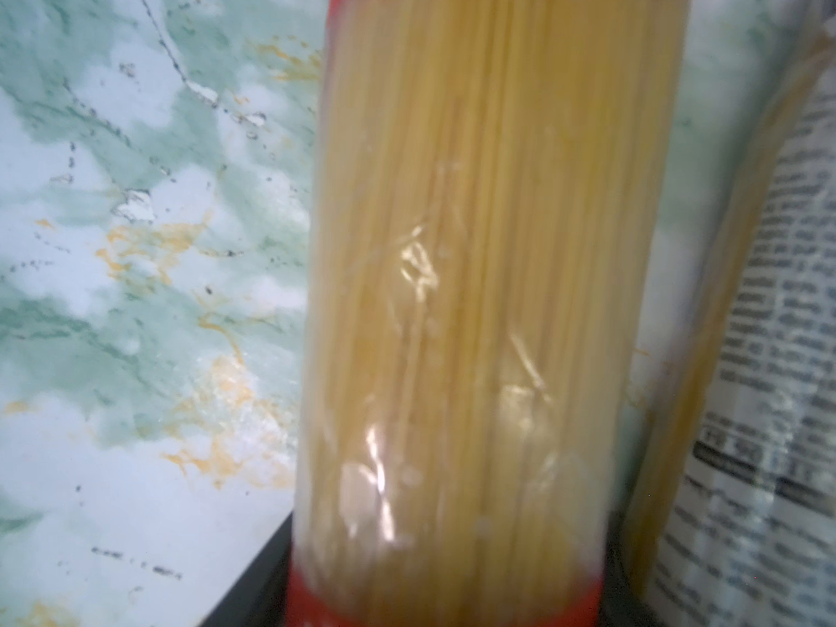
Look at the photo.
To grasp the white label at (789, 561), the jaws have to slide right.
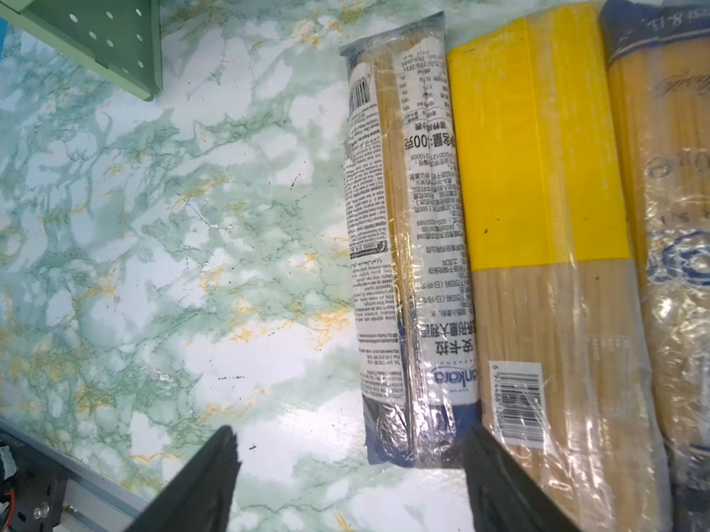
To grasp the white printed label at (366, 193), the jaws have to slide right.
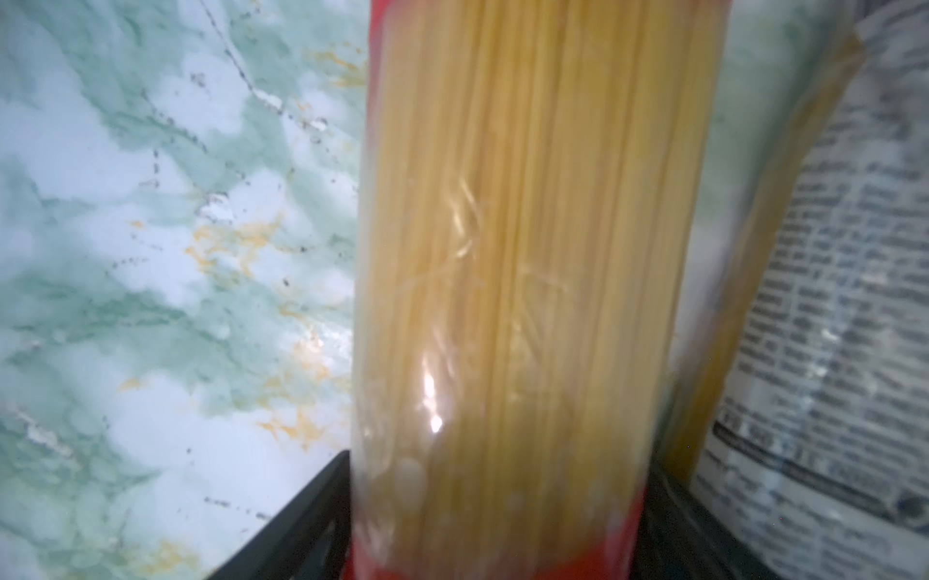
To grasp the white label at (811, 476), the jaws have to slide right.
